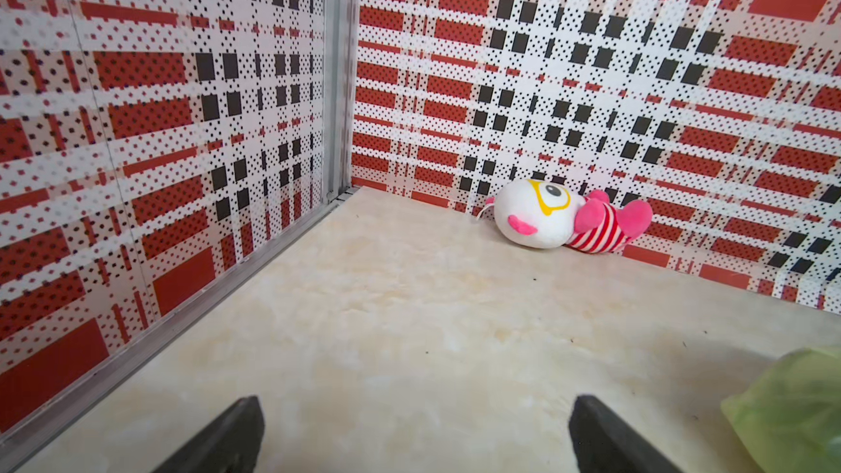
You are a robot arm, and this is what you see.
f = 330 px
gripper to the plastic bag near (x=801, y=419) move?? left right up down fwd back
Answer in m. 0.235 metres to the right, 0.097 metres down, 0.065 metres forward
